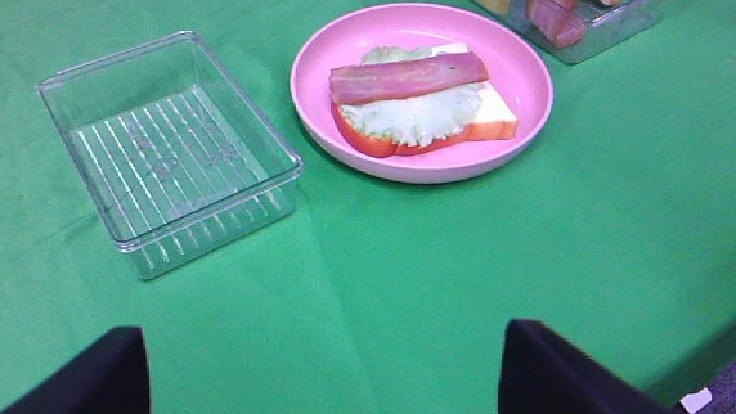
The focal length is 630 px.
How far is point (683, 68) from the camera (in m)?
0.57
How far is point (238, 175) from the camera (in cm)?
49.0
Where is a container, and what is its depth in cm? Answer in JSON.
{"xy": [185, 167], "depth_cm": 49.7}
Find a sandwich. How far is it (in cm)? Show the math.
Pixel: (425, 99)
Edge pixels: (333, 111), (490, 85)
Size in pixels = sqrt((490 - 333)**2 + (111 - 85)**2) = 159 px
Physical size ~ 13.0 cm
Depth = focal length * physical size / size in pixels = 630 * 13.0 / 159 = 51.5 cm
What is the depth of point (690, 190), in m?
0.48
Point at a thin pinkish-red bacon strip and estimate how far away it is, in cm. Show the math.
Pixel: (363, 84)
Edge pixels: (331, 87), (485, 68)
Size in pixels = sqrt((485 - 331)**2 + (87 - 68)**2) = 155 px
Physical size ~ 12.6 cm
Depth = focal length * physical size / size in pixels = 630 * 12.6 / 155 = 51.2 cm
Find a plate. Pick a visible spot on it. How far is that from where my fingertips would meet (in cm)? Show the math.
Where the fingertips would meet: at (321, 367), depth ~ 12.1 cm
Plate: at (411, 26), depth ~ 58.6 cm
Ahead = object depth - fingertip depth = 58.6 - 12.1 = 46.5 cm
Right of the fingertips ~ 8.2 cm
Down from the fingertips ~ -19.2 cm
Distance = sqrt(ahead**2 + right**2 + down**2) = sqrt(46.5**2 + 8.2**2 + (-19.2)**2) = 51.0 cm
